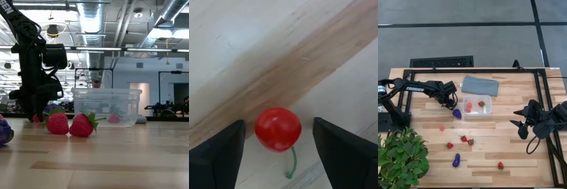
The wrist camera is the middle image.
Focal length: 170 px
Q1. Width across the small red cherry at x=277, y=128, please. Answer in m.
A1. Something like 0.026m.

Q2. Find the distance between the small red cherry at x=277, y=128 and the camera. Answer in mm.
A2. About 93mm.

